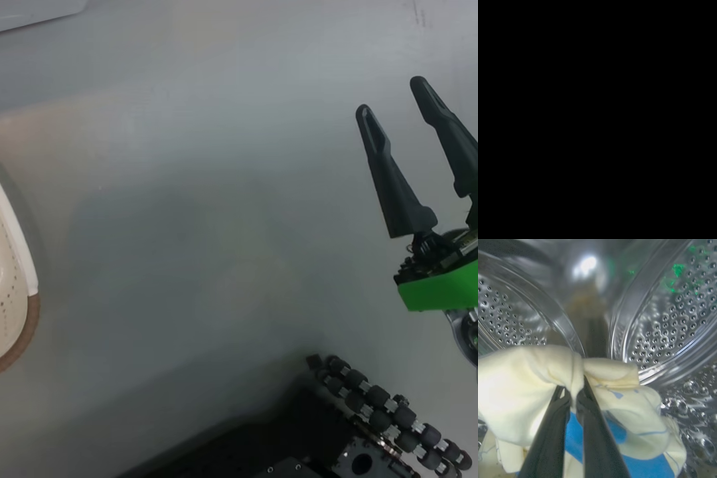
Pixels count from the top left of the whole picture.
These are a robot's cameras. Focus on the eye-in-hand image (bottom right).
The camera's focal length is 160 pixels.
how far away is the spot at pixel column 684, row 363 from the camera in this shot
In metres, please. 0.319 m
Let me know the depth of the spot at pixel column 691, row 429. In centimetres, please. 25.3 cm
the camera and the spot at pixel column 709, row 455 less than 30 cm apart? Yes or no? yes
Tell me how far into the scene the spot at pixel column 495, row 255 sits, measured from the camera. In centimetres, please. 21.2 cm
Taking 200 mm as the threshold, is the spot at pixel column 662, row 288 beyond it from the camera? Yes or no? yes
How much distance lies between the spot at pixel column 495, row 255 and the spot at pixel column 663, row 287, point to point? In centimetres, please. 25.9 cm
